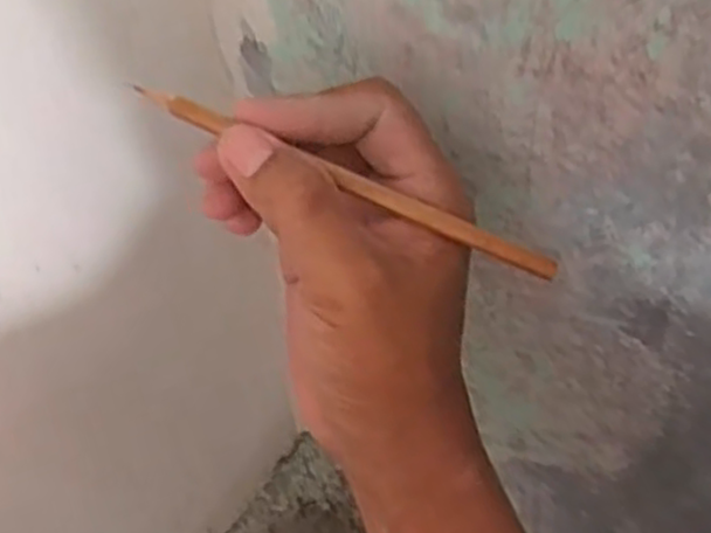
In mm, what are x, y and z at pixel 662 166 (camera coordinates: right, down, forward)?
(102, -33, 281)

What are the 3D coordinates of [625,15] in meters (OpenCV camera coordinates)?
(0.080, -0.074, 0.249)

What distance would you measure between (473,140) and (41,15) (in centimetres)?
16.9

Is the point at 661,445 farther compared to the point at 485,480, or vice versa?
the point at 661,445

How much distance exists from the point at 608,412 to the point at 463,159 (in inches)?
6.13

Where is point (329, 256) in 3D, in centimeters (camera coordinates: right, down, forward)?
(-0.8, -0.3, 26.1)

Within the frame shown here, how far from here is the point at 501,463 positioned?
0.534 m

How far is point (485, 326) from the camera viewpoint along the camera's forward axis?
0.430 m

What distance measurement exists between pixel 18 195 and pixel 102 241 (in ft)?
0.181

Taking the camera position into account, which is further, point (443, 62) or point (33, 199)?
point (33, 199)

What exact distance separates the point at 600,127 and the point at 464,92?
5.5cm

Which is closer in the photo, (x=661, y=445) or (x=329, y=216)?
(x=329, y=216)

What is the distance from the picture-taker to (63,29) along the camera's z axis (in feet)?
1.079

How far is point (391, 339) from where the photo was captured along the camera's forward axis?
0.272 meters

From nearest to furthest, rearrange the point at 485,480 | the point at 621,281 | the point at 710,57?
1. the point at 710,57
2. the point at 485,480
3. the point at 621,281

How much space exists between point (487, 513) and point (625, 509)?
20.4 cm

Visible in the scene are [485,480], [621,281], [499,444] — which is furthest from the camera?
[499,444]

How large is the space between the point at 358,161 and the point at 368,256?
4.5 cm

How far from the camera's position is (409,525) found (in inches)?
11.79

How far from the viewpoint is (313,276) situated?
26.4 centimetres

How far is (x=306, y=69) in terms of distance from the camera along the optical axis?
14.66 inches

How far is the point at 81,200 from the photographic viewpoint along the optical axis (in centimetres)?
37.9

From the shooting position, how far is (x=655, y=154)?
0.280m
